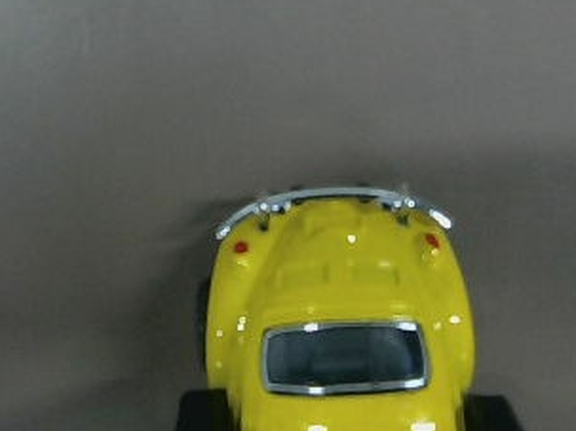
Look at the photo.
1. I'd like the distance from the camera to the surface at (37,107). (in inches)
around 6.5 in
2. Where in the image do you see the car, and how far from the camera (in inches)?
(333,414), 5.3 in
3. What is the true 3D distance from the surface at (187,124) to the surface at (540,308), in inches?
around 3.0 in
